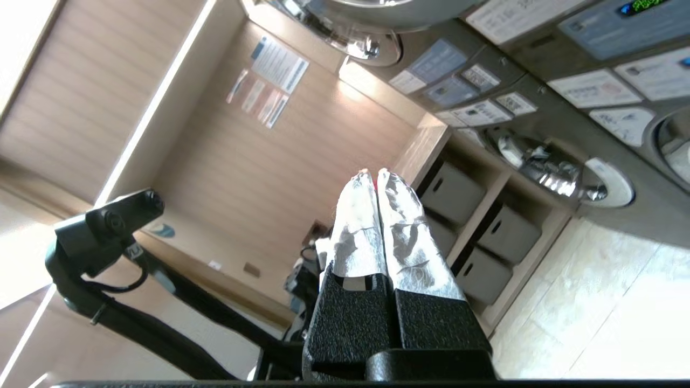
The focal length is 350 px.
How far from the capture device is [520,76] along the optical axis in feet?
2.94

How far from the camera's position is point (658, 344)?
1.20 m

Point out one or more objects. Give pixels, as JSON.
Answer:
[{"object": "tan slatted wall", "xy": [270, 162]}]

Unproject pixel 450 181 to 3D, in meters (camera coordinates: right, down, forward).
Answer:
(0.535, -0.068, 1.828)

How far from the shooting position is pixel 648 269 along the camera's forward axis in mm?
1358

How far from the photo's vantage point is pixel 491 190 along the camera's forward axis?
1.83 metres

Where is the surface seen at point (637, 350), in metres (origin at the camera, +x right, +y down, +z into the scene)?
(1.038, 0.556, 1.245)

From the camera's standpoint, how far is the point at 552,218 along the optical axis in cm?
189.6

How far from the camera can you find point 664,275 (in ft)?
4.26

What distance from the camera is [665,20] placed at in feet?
1.58

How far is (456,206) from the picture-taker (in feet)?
6.10
